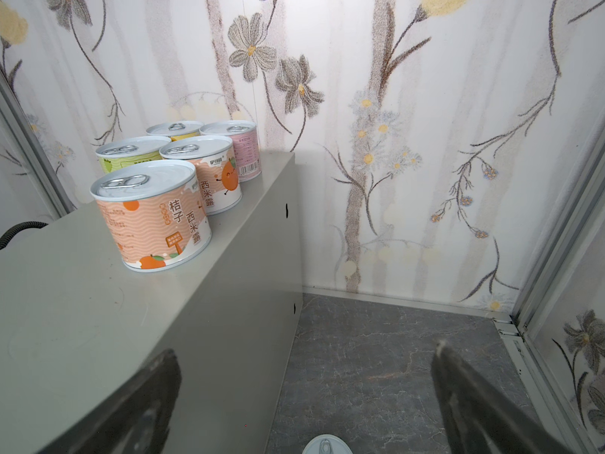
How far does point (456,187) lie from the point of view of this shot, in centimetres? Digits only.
51
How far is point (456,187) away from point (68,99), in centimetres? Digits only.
87
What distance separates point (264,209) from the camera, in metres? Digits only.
0.32
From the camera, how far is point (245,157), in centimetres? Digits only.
34
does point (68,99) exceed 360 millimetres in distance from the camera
Yes
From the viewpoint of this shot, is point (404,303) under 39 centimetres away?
No
